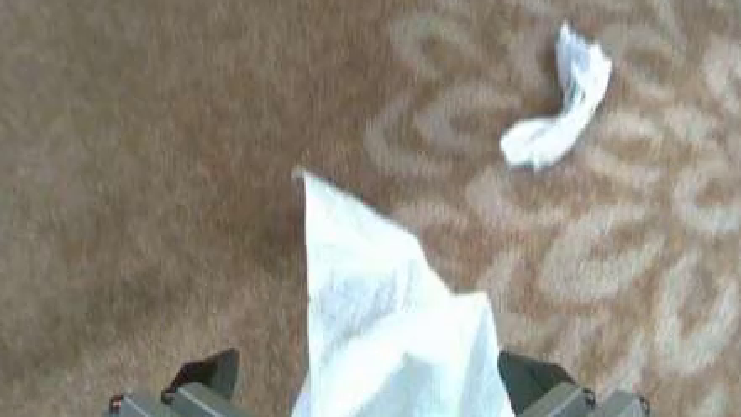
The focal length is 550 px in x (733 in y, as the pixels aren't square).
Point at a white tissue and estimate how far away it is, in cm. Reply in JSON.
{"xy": [387, 303], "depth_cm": 28.3}
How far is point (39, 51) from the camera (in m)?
0.38
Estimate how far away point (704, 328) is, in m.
0.27
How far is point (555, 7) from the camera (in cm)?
33.9
